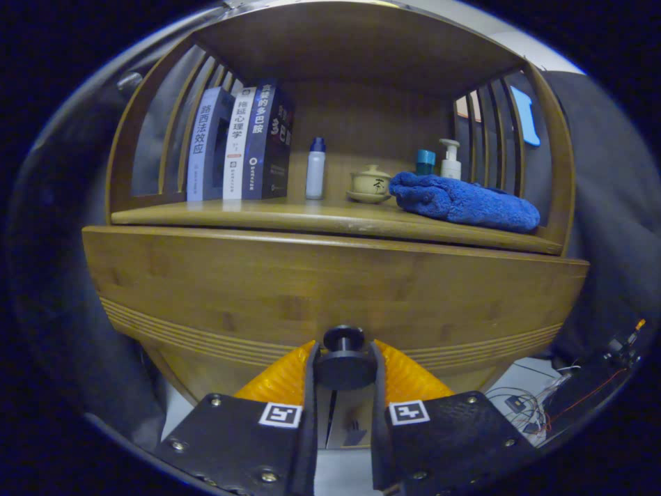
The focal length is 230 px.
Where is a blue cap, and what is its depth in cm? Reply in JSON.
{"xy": [425, 155], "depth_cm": 40.2}
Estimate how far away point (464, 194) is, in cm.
20.2
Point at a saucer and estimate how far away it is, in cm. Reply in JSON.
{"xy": [366, 197], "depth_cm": 39.7}
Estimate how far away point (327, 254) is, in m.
0.134
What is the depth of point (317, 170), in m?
0.379
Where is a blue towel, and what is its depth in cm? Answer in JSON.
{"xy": [437, 197], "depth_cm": 21.8}
